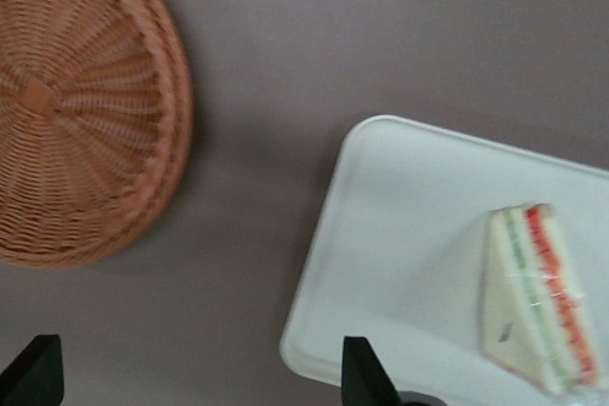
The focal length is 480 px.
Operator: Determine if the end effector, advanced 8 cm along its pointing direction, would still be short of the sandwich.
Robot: yes
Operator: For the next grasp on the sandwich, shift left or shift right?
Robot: right
